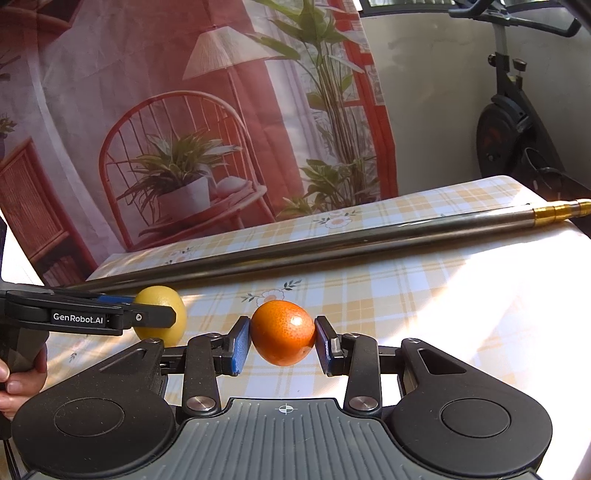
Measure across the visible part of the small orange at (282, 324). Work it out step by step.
Real size ≈ 3.2 cm
Opposite edges: (282, 300), (282, 366)
Size in the image = 366 − 300 = 66 px
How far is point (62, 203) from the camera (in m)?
0.54
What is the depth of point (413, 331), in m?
0.20
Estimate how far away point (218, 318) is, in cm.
29.4
